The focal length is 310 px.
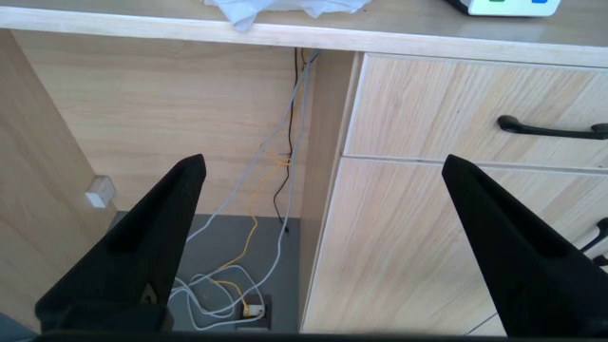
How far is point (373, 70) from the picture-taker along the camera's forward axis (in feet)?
0.908

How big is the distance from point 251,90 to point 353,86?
59.5 centimetres

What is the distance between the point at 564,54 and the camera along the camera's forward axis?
0.265 m

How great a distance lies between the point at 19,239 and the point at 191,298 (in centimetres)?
48.8

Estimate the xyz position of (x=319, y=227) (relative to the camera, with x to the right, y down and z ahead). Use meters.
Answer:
(0.019, 0.078, 0.474)

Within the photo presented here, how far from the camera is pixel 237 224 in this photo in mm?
1191

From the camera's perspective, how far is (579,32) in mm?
285

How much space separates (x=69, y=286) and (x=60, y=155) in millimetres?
1050

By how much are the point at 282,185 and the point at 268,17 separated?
2.829 ft

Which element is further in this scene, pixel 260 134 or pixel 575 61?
pixel 260 134

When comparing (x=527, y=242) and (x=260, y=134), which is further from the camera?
(x=260, y=134)

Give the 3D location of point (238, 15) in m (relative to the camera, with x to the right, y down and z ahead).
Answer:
(-0.054, -0.126, 0.243)

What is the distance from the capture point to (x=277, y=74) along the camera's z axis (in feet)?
2.617

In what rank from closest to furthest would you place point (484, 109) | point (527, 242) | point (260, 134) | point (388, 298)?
1. point (527, 242)
2. point (484, 109)
3. point (388, 298)
4. point (260, 134)

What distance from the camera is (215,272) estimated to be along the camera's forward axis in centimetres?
107.1

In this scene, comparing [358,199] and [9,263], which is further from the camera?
[9,263]

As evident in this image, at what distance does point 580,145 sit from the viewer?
34.2 cm

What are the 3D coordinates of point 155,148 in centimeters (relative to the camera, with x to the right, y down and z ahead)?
(-47.9, -8.7, 97.9)

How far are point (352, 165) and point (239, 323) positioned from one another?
827 mm

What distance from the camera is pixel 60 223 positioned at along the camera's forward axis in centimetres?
90.1

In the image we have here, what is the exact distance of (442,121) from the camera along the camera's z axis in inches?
12.54

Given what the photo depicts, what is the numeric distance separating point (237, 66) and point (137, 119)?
35.8 cm

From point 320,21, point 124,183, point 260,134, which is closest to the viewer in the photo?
point 320,21
